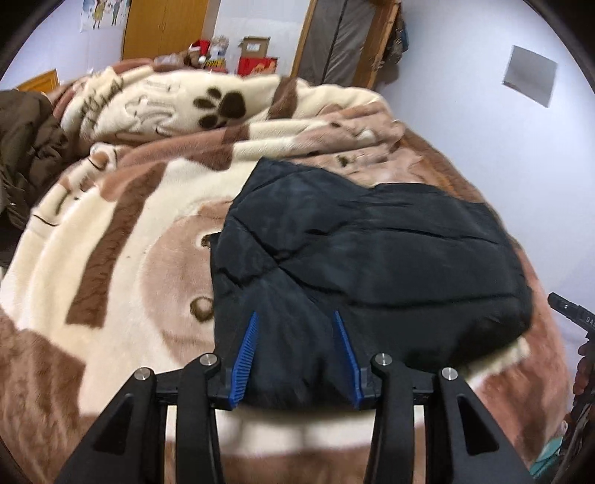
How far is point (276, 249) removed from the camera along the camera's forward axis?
0.648 ft

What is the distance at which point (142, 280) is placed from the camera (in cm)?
23.6

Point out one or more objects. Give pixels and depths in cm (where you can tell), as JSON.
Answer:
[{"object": "dark brown coat", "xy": [26, 148]}, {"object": "black quilted puffer jacket", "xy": [372, 260], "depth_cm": 18.4}]

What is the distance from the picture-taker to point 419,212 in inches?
9.41

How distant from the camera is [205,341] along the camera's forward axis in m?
0.215

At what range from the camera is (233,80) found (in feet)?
1.401

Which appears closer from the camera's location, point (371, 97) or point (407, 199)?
point (407, 199)

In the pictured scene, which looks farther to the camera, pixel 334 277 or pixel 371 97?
pixel 371 97

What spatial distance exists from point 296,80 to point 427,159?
509 millimetres

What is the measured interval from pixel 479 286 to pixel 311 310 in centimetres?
17.7

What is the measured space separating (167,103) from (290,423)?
24.43 inches

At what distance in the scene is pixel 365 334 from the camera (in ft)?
0.509

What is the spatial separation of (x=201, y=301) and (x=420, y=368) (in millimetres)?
234

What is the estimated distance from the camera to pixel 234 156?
0.420 m

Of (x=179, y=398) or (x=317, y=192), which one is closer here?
(x=179, y=398)

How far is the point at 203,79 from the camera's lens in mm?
404

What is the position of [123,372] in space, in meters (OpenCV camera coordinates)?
(-0.175, 0.119, 0.162)

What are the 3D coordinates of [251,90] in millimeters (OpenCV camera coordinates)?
(-104, -402, 444)
